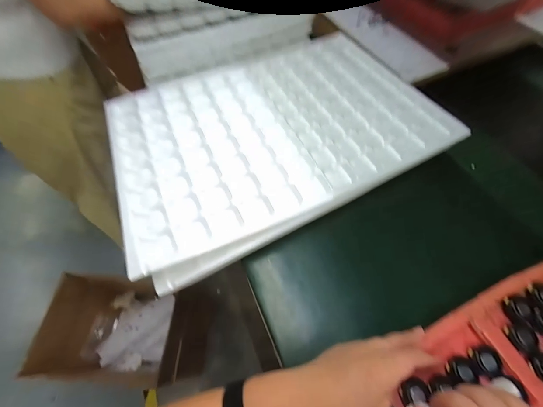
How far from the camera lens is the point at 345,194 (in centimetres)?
37.2

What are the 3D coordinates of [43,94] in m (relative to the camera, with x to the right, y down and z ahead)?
(-0.443, -0.214, 0.498)

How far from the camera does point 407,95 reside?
43.7 cm

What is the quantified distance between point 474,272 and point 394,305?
0.409ft

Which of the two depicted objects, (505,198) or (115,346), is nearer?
(505,198)

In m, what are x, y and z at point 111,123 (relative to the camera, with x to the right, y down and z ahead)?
(-0.275, -0.137, 0.438)

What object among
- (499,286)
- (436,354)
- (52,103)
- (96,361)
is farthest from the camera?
(96,361)

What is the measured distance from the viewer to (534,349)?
0.917ft

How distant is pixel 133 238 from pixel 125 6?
1.200 ft

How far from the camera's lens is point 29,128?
532mm

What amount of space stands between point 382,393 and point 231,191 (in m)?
0.284

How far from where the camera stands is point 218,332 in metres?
1.018

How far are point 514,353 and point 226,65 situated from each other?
2.022ft

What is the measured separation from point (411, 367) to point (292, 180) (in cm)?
25.6

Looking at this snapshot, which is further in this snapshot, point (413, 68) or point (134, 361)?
point (134, 361)

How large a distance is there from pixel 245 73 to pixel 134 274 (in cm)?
41.5

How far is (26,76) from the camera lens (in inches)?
18.36

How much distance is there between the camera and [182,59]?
1.589 feet

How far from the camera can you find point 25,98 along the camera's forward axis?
1.615 ft

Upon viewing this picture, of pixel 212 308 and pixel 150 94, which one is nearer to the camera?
pixel 150 94

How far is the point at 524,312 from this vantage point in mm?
298

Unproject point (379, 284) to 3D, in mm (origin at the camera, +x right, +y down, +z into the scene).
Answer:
(170, 128, 400)

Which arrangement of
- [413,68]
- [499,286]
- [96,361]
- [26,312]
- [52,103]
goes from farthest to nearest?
[26,312] → [96,361] → [52,103] → [413,68] → [499,286]
